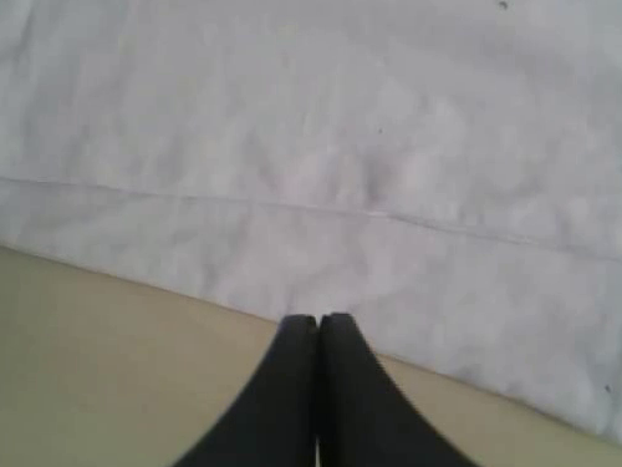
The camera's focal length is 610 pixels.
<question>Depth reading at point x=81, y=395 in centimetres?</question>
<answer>24cm</answer>
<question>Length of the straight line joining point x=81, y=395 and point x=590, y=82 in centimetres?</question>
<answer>22cm</answer>
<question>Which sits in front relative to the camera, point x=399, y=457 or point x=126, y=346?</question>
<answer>point x=399, y=457</answer>
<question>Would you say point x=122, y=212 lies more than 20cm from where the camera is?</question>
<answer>yes</answer>
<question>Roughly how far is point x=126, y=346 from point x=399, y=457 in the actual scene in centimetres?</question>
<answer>18cm</answer>
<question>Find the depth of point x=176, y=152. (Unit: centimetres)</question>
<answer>24cm</answer>
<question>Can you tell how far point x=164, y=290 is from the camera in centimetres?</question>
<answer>24cm</answer>
